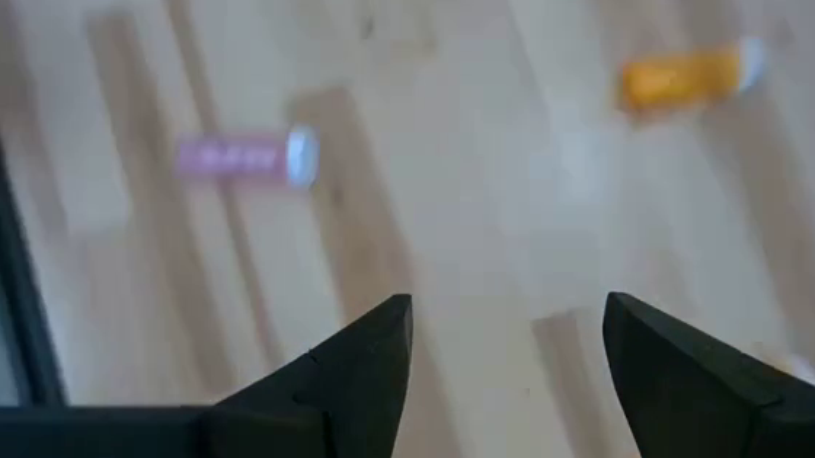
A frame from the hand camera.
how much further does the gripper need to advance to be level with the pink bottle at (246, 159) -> 0.131 m
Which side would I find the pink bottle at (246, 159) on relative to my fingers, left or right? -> left
